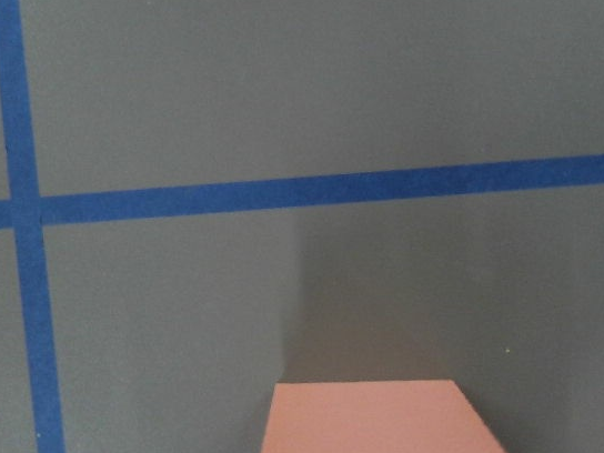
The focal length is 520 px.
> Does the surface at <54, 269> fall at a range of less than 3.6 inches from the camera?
No
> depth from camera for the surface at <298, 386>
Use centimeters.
18.4
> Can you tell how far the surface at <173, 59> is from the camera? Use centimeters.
18.1
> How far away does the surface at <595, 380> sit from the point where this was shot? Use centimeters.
18.7
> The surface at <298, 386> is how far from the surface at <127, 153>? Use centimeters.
10.3
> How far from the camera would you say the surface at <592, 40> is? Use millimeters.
183
